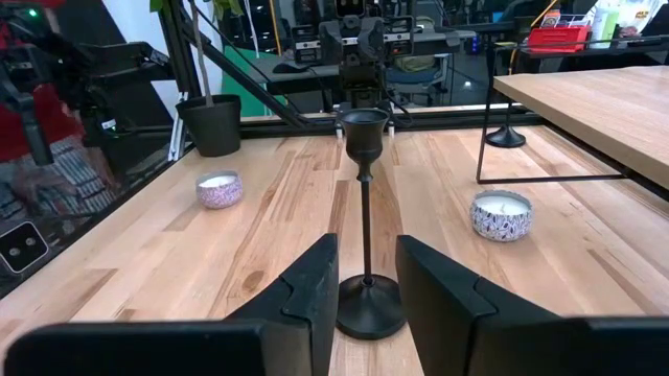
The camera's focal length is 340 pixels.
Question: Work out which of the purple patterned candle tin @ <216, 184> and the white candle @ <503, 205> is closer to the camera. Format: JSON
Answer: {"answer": "white candle"}

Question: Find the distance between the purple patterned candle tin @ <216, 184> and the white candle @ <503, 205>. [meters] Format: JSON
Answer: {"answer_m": 0.363}

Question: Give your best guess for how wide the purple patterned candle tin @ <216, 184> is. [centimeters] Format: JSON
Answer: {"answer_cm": 6.1}

